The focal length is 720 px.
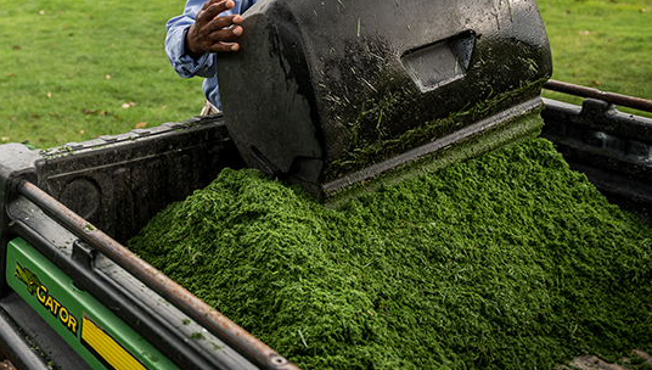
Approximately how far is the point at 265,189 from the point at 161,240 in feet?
1.40

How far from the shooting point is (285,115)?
2.20 m

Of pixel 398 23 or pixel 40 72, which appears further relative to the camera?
pixel 40 72

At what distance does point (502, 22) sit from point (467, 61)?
210 mm

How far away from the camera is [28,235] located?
2149mm

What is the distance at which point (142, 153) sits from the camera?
2543 millimetres

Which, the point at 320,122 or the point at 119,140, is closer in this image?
the point at 320,122

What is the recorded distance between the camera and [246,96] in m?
2.31

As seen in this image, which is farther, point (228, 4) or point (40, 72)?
point (40, 72)

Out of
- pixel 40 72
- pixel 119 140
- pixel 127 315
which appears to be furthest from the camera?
pixel 40 72

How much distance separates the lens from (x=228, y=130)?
104 inches

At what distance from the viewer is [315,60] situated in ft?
6.85

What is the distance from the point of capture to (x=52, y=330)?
7.12 ft

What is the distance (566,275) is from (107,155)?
5.18ft

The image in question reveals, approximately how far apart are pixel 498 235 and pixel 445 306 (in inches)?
15.6

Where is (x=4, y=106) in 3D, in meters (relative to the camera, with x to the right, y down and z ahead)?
(-3.57, -0.86, 7.72)

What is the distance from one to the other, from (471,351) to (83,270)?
3.52 feet

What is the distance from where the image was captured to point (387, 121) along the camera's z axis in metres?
2.25

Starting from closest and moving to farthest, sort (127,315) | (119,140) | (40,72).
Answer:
(127,315), (119,140), (40,72)

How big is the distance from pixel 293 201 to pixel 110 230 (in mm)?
759

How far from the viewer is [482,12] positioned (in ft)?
7.99

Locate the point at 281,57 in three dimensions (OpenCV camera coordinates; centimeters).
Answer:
(-13, -38, 213)

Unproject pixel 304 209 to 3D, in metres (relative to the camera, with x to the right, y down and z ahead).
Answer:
(-0.07, 0.07, 2.19)
